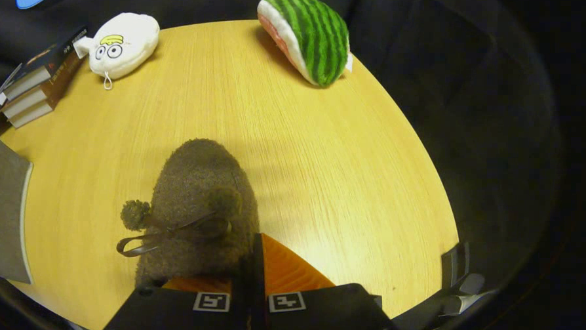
**Guess how far the point at (x=103, y=226) is from the lens. [centimetres]**
17 centimetres

**Guess how far the white plush toy seen at (x=124, y=46) is from the lens. [centimetres]**
24 centimetres

**Guess how far the dark ribbon bow seen at (x=167, y=235) is from the lens. [centimetres]**
11 centimetres

**Guess how far the point at (x=336, y=229) is from the lens. [centimetres]**
23 centimetres

**Guess how far the wooden table seen at (x=350, y=169) is from the lens. [centimetres]**
27 centimetres

